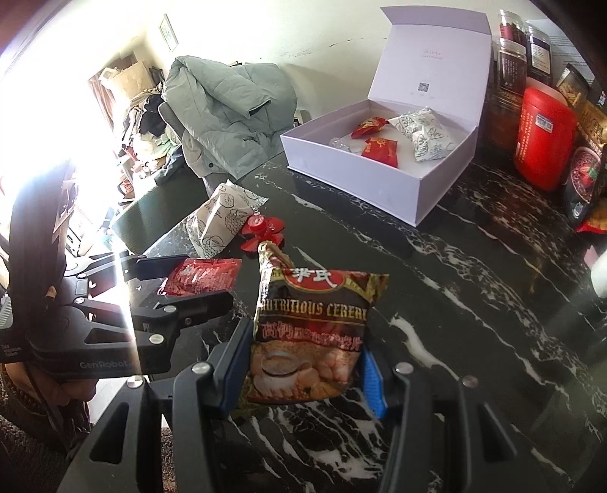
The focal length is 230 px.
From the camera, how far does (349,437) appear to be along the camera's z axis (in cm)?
12.7

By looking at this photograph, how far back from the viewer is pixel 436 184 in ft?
0.685

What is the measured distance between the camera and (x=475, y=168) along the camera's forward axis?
0.263 meters

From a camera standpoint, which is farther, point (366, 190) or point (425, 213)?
point (366, 190)

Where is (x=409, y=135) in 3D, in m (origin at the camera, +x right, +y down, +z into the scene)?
(0.164, -0.193, 0.288)

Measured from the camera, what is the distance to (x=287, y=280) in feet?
0.345

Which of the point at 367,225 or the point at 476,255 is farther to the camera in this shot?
the point at 367,225

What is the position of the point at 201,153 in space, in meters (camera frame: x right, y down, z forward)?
(-0.361, -0.392, 0.719)

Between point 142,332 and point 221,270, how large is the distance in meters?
0.084

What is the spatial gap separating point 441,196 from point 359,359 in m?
0.238

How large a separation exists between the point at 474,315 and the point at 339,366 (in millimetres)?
143

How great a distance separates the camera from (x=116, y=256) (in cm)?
15.5

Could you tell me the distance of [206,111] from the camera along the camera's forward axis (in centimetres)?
61.8

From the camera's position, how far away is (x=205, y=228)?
0.253 metres

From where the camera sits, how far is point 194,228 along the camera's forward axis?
269mm

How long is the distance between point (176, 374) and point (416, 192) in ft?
0.946

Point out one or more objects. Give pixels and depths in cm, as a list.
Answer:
- brown cereal packet (311, 338): 9.8 cm
- sachet (201, 279): 16.5 cm
